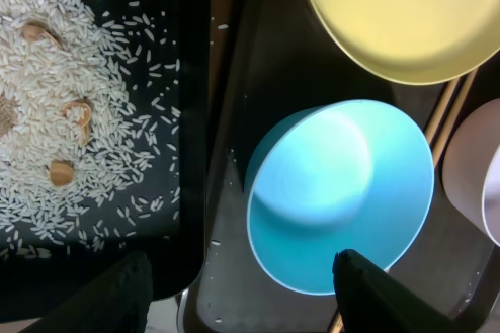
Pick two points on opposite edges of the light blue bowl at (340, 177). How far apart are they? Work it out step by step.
Actual size ≈ 11.5 cm
Opposite edges: (248, 202), (433, 192)
Size in pixels = √((433 - 248)² + (202 - 192)²) = 185 px
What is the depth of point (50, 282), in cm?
18.2
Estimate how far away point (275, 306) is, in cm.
25.5
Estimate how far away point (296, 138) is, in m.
0.217
